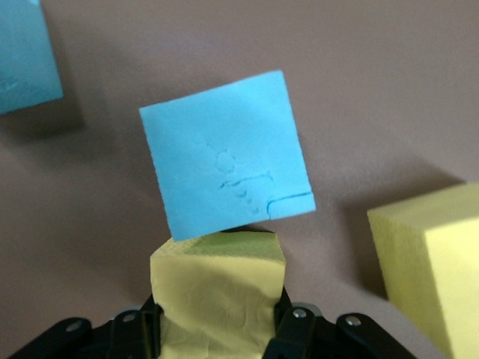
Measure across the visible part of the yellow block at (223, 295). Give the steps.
Real span ≈ 5.3 cm
Edge pixels: (153, 295), (280, 295)
Span in the image = 280 − 153 = 127 px
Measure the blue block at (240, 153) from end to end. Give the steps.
Real span ≈ 6.0 cm
Edge pixels: (157, 174), (298, 139)
Span in the image = √((298 − 157)² + (174 − 139)²) = 145 px
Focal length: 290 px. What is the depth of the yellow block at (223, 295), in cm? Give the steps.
Depth = focal length × real span / span in the image = 290 × 5.3 / 127 = 12.1 cm
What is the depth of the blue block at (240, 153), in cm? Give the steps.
Depth = focal length × real span / span in the image = 290 × 6.0 / 145 = 12.0 cm
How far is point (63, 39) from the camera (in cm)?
18.0
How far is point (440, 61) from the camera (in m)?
0.17
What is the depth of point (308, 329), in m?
0.10
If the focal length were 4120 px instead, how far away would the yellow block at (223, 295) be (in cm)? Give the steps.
Depth = focal length × real span / span in the image = 4120 × 5.3 / 127 = 171.9 cm
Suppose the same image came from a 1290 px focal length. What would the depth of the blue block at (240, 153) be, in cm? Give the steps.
Depth = focal length × real span / span in the image = 1290 × 6.0 / 145 = 53.4 cm
